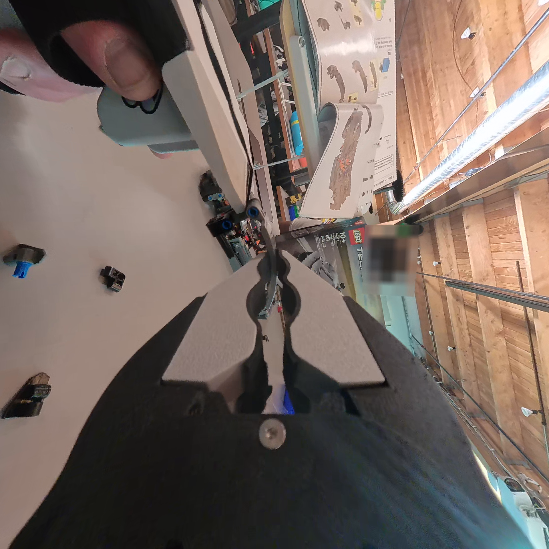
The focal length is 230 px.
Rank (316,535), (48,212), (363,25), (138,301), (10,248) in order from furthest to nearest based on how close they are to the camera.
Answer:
(363,25) > (138,301) > (48,212) > (10,248) > (316,535)

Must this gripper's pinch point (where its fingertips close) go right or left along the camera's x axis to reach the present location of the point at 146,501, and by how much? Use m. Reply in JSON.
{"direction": "left", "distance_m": 0.023}

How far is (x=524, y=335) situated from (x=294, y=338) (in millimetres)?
5072

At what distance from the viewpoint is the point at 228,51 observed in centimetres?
57.2

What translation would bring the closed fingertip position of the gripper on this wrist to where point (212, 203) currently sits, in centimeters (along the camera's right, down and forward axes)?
(-10.0, -9.9, 21.6)

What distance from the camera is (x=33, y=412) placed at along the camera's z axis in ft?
0.41

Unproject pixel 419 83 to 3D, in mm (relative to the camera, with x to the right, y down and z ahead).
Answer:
(3136, -4125, 4978)

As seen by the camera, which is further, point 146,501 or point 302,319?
point 302,319

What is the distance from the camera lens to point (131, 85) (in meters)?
0.09

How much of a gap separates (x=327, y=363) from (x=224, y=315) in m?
0.04

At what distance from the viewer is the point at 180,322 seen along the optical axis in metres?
0.08

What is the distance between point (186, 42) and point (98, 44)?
0.107 ft

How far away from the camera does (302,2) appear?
35.4 cm

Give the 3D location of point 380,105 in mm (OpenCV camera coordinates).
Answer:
(237, -377, 513)

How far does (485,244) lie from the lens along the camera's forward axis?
3.88m

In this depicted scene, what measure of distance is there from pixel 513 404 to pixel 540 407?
685 millimetres

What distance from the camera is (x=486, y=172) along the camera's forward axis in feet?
7.20

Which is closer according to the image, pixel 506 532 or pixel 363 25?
pixel 506 532

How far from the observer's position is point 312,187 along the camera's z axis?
0.47 m

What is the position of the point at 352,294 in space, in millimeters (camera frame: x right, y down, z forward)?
(203, 54, 604)

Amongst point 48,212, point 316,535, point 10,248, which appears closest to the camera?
point 316,535

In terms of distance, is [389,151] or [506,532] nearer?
[506,532]

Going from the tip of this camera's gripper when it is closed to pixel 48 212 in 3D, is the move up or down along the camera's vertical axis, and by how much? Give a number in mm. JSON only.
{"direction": "up", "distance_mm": 26}

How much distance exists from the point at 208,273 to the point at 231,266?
75 mm

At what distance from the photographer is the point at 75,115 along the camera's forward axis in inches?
7.15

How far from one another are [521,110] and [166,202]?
3.07 metres

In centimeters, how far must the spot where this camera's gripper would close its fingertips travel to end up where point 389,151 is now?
62.4
